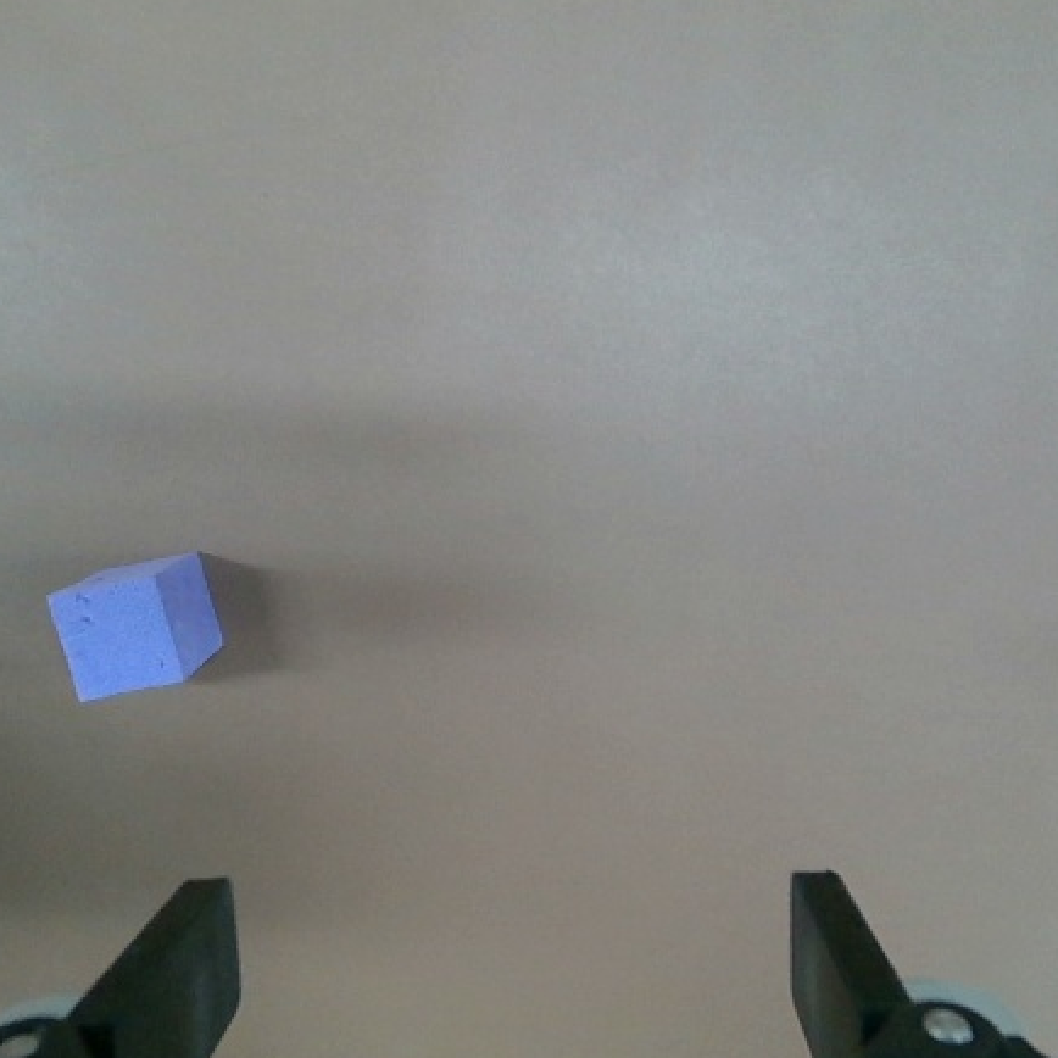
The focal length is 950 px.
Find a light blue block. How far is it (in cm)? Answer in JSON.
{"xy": [137, 625], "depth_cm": 49.3}
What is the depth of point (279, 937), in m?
0.606
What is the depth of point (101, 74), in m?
0.496
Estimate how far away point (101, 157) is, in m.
0.505
